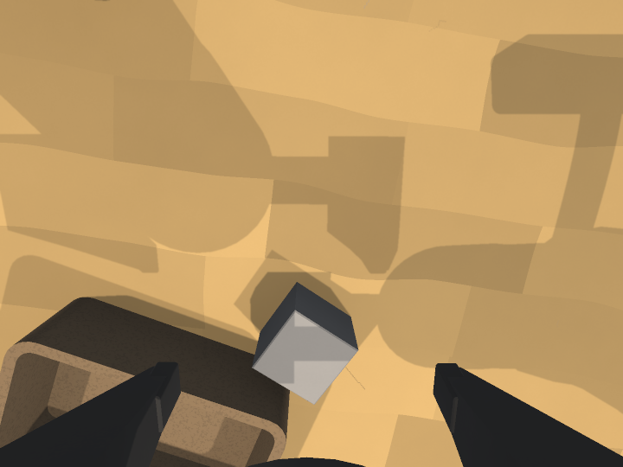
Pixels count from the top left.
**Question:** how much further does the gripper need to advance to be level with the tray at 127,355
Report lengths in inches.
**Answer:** 0.9 in ahead.

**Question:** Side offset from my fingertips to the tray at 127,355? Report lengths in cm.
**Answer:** Maybe 7.7 cm left.

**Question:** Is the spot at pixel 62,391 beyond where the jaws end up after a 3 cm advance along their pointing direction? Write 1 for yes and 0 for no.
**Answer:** 1

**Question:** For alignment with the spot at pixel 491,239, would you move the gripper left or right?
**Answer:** Right, no doubt.

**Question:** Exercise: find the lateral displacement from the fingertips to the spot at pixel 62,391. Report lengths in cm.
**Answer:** From here, 12.7 cm left.

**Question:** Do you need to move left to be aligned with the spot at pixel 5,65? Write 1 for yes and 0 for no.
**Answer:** 1

